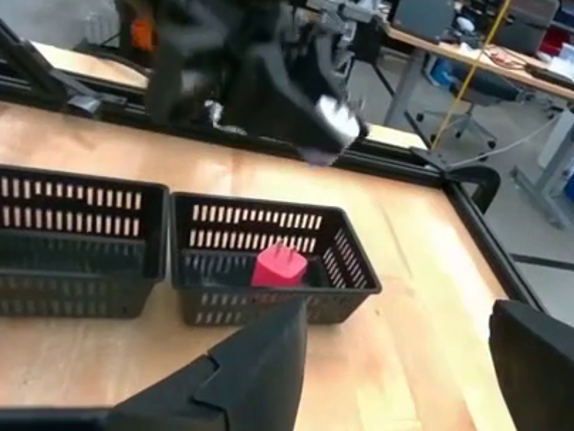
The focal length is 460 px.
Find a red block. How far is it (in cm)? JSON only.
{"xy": [282, 266], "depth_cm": 34.9}
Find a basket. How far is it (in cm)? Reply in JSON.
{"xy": [26, 242], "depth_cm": 33.8}
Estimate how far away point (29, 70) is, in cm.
46.5
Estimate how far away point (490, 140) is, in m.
3.39
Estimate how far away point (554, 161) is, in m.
2.85
